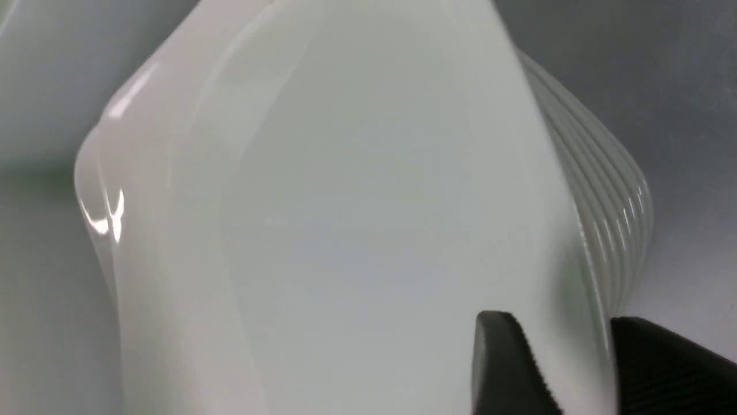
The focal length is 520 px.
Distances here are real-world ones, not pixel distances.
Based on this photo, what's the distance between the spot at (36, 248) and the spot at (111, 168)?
about 6.0 centimeters

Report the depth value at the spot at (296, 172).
about 27.4 centimeters

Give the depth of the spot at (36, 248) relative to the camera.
about 29.2 centimeters

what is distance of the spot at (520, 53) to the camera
about 23.7 centimeters

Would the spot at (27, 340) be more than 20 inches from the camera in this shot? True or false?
false

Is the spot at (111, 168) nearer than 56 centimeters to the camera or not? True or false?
true

